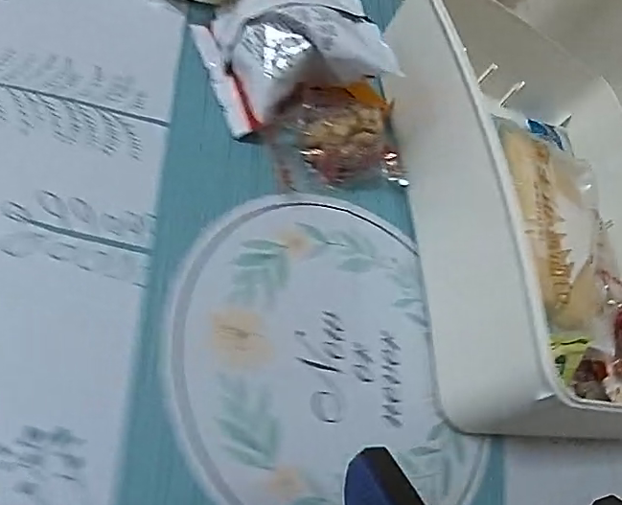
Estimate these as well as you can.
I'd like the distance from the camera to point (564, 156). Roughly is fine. Approximately 0.41 m
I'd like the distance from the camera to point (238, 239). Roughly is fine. Approximately 0.30 m
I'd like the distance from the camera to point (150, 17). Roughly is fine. Approximately 0.35 m
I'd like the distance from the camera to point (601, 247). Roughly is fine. Approximately 0.43 m
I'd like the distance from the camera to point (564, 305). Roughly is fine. Approximately 0.33 m
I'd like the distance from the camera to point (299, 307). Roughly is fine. Approximately 0.30 m
